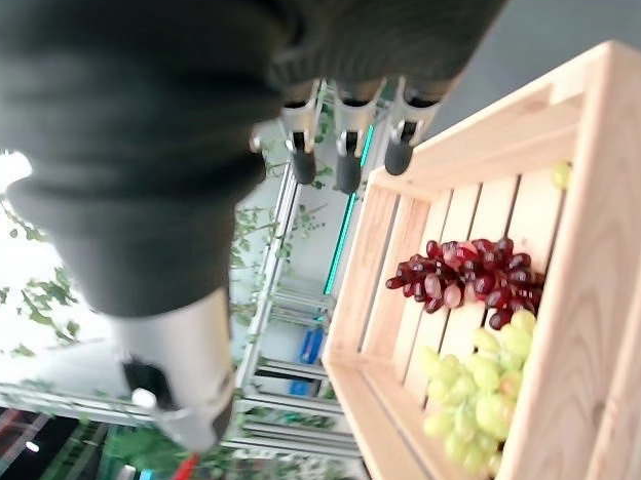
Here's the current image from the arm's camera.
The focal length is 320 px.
Prompt: What's the camera depth reading for the spot at pixel column 188, row 337? Give it in metres.
Response: It's about 0.083m away.

Prompt: Distance of the spot at pixel column 146, row 110 from the lens? Give it in metres.
Response: It's about 0.047m away.

Prompt: What's the z-distance of the spot at pixel column 574, row 290 from the camera? Give it in metres.
Response: About 0.159m.

Prompt: Next, the distance between the spot at pixel column 188, row 337 and the spot at pixel column 574, row 290. Give it in metres.
Response: Best guess: 0.172m.

Prompt: Going by depth from the camera, is the spot at pixel column 624, row 149 the nearer one relative to the spot at pixel column 401, row 16?
Response: no

